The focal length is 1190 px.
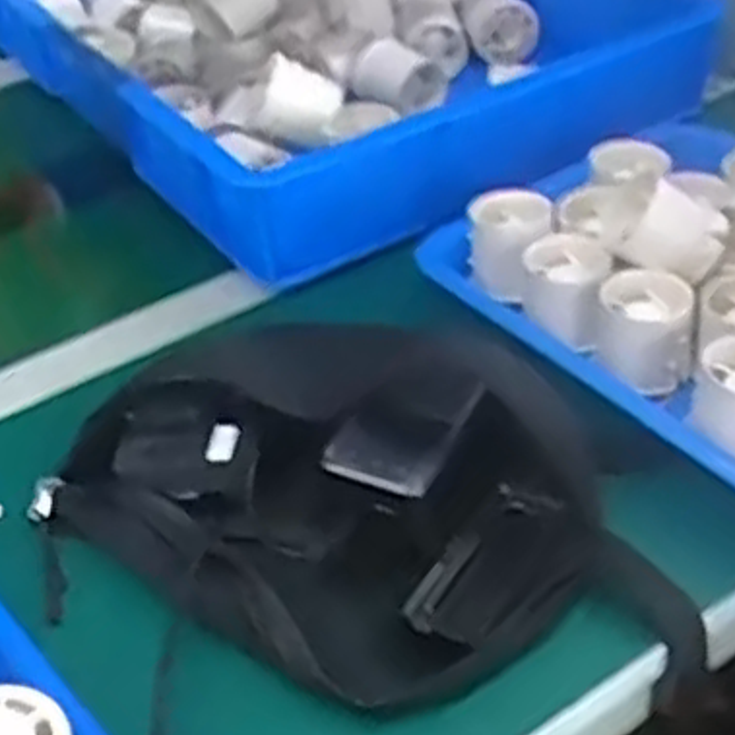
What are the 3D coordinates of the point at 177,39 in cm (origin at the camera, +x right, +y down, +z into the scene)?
(-16.1, -27.8, 100.9)

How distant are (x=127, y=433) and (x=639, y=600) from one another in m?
0.272

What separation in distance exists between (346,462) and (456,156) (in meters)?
0.311

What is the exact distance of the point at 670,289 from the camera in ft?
2.198

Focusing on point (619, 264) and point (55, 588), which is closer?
point (55, 588)

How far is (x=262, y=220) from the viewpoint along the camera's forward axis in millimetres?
753

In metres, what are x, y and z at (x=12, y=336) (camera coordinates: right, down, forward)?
(-0.514, -0.045, 1.730)

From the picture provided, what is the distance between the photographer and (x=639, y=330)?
65.4cm

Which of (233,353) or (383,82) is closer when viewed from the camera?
(233,353)

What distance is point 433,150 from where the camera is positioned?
31.39 inches

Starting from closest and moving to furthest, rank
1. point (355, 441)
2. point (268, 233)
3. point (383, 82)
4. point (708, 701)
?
point (355, 441) → point (268, 233) → point (383, 82) → point (708, 701)

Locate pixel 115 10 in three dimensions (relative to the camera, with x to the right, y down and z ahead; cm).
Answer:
(-22.9, -32.4, 107.9)

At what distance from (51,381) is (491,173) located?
1.092ft

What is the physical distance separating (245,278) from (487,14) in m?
0.369

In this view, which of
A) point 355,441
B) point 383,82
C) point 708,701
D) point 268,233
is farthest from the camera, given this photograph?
point 708,701

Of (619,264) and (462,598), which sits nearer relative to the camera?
(462,598)

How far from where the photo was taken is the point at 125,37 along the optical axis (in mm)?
1028

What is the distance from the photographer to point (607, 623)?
549 millimetres

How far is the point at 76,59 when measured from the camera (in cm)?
93.8

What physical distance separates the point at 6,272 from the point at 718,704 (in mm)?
1104

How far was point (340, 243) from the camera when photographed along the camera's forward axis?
0.789m

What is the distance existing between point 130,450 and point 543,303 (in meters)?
0.254

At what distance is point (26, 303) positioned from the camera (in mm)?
1692
